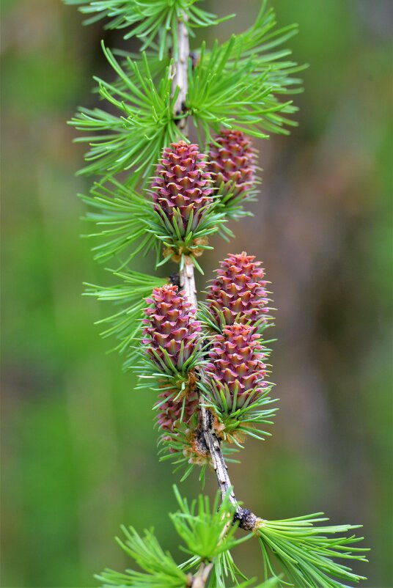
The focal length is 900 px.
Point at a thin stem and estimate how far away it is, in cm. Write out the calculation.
Position in the image: (190, 291)
Edges: (181, 18), (199, 586)
Span in pixels = sqrt((199 - 181)^2 + (586 - 18)^2) = 568 px
Real span ≈ 11.7 cm
Distance = focal length * real span / span in pixels = 900 * 11.7 / 568 = 18.5 cm
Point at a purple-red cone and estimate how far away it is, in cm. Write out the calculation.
Position in the image: (182, 184)
Edges: (180, 141), (185, 231)
Span in pixels = sqrt((185 - 180)^2 + (231 - 141)^2) = 90 px
Real span ≈ 1.9 cm
Distance = focal length * real span / span in pixels = 900 * 1.9 / 90 = 19.0 cm
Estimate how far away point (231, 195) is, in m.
0.21
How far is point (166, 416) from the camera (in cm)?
19.0
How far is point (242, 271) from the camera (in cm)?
18.8
